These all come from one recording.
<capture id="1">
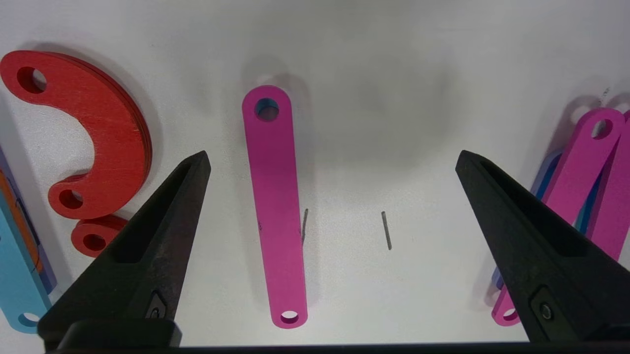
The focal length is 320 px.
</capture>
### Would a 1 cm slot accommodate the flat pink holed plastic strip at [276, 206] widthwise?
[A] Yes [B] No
B

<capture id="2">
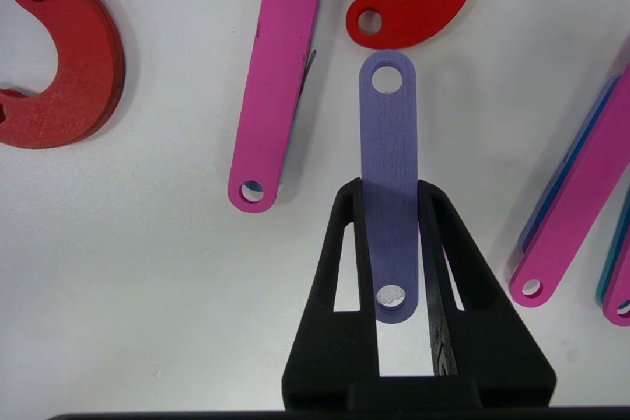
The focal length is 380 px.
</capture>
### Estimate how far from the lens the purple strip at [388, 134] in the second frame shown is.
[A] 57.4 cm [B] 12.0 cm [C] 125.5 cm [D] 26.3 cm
B

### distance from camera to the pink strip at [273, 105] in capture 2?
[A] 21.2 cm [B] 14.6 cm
B

